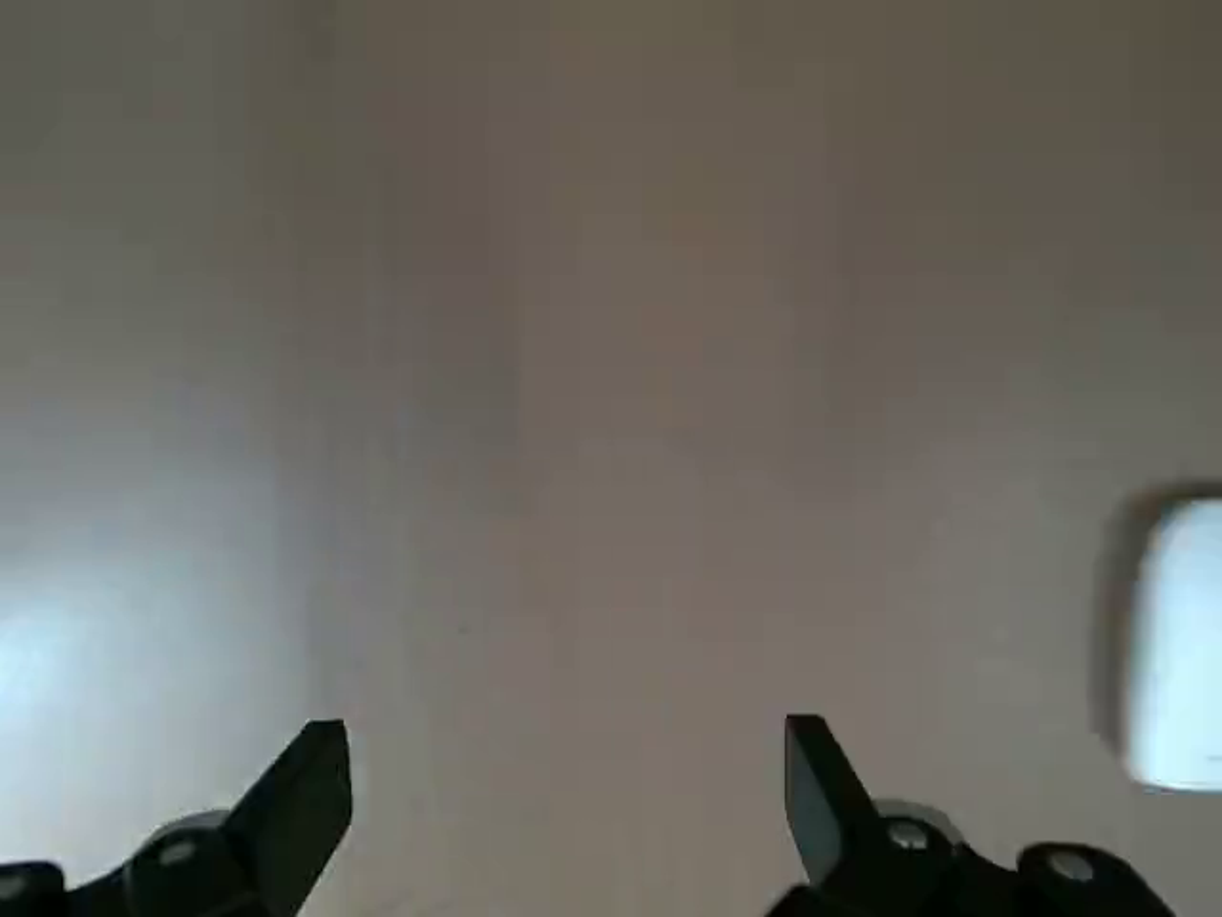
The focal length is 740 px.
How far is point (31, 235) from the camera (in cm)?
26.4
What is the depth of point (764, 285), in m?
0.253
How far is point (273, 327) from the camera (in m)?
0.265
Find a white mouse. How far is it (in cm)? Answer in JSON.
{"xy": [1175, 640], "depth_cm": 25.4}
